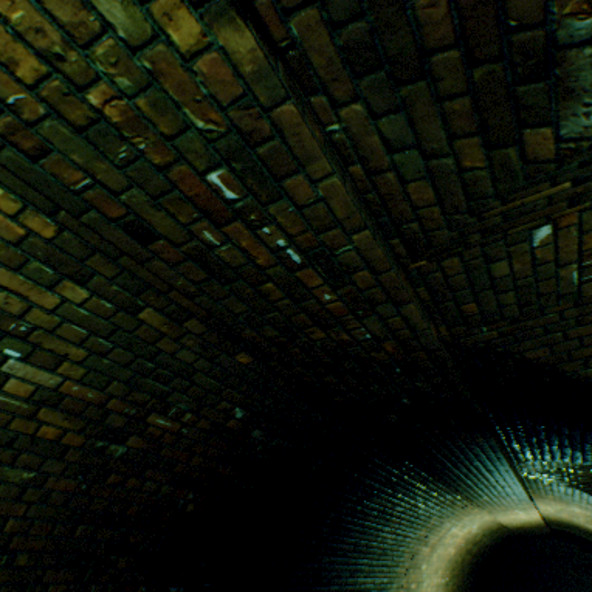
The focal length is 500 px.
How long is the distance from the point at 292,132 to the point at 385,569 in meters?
8.05

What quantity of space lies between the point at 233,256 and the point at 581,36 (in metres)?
1.18

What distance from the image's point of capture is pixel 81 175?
4.90 feet

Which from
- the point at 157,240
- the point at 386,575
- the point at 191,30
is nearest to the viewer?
the point at 191,30

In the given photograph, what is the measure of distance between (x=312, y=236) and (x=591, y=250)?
134 centimetres

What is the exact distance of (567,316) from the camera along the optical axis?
2.87 metres

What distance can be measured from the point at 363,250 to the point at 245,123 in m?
0.75

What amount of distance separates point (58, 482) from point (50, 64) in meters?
2.19

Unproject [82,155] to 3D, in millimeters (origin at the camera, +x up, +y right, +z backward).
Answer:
(398, -624, -1434)

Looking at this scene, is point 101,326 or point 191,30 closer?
point 191,30

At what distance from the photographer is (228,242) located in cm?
184

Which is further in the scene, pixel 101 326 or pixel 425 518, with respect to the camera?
pixel 425 518

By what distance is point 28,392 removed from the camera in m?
2.19

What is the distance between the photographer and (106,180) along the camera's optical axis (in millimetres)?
1521

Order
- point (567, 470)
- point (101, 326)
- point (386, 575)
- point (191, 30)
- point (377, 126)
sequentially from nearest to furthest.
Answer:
point (191, 30)
point (377, 126)
point (101, 326)
point (567, 470)
point (386, 575)

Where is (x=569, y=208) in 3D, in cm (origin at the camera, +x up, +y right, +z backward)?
(32, 104, -209)

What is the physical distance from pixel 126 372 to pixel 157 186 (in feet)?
4.10

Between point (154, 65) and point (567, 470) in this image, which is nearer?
point (154, 65)

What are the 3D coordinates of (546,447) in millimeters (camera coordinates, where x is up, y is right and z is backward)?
(-1560, 2498, -5149)

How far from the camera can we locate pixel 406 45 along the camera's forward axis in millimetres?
1360

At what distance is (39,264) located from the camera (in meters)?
1.85

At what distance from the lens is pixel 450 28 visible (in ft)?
4.27

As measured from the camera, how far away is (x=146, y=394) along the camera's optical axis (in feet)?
8.72
